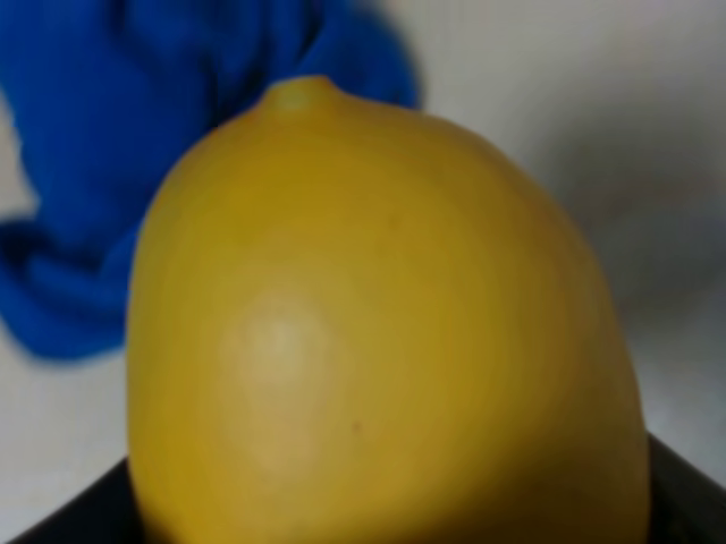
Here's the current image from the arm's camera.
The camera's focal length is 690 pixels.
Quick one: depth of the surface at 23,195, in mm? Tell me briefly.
Relative to the camera, the surface at 23,195 sits at a depth of 264 millimeters.
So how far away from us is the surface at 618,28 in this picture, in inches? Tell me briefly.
The surface at 618,28 is at a depth of 10.1 inches.
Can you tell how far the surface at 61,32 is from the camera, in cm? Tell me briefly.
From the lens, the surface at 61,32 is about 23.7 centimeters away.
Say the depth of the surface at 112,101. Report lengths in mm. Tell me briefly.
In this image, the depth of the surface at 112,101 is roughly 239 millimeters.
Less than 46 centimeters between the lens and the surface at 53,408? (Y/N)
Y.
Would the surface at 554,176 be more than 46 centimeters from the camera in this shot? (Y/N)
N.
